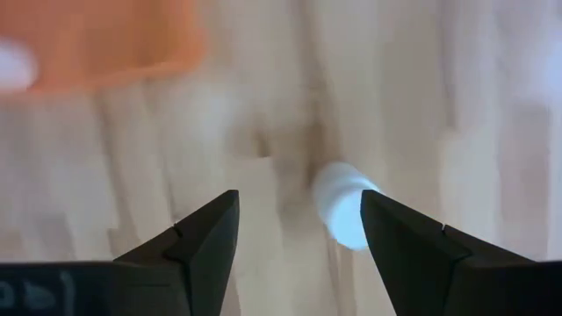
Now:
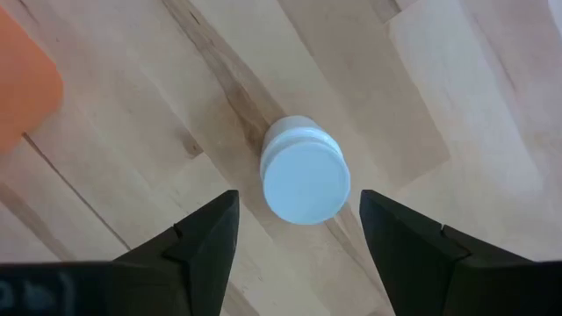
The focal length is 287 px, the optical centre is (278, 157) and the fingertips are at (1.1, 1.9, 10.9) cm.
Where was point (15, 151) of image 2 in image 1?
[129, 88]
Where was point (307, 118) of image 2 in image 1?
[356, 170]
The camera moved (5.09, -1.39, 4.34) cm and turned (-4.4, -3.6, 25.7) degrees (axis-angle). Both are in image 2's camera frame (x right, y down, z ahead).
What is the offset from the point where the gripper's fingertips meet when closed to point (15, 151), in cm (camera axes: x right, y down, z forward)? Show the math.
Match in image 1: (129, 88)
Lens distortion: small
With the camera's turn undone = (129, 88) rotated by (4.4, 3.6, -25.7) degrees = (130, 134)
Disparity in x = 130 - 15 = 115 px
Pixels from centre = 130 - 278 = -148 px
Depth = (focal length × move right - pixels from centre × move ahead) / disparity = (287 × 5.09 - (-148) × 4.34) / 115 = (1460.83 - (-642.32)) / 115 = 2103.15 / 115 = 18.3 cm
Right of the camera ≈ -17.0 cm
Down from the camera ≈ -0.4 cm
From the fingertips = (right, down, depth) - fingertips = (-17.0, -0.4, 18.3) - (1.1, 1.9, 10.9) = (-18.1, -2.3, 7.4) cm
If I closed now, would that point be between the fingertips? no
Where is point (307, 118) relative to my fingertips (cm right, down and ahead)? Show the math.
Match in image 1: (356, 170)
Lens distortion: small
With the camera's turn undone = (356, 170) rotated by (4.4, 3.6, -25.7) degrees = (368, 109)
Disparity in x = 368 - 307 = 61 px
Pixels from centre = 368 - 278 = 90 px
Depth = (focal length × move right - pixels from centre × move ahead) / disparity = (287 × 5.09 - 90 × 4.34) / 61 = (1460.83 - 390.6) / 61 = 1070.23 / 61 = 17.5 cm
Right of the camera = (x - centre x) × depth / focal length = (307 - 278) × 17.5 / 287 = 1.8 cm
Down from the camera = (y - centre y) × depth / focal length = (118 - 157) × 17.5 / 287 = -2.4 cm
From the fingertips = (right, down, depth) - fingertips = (1.8, -2.4, 17.5) - (1.1, 1.9, 10.9) = (0.7, -4.3, 6.6) cm
If I closed now, would that point be between the fingertips? no
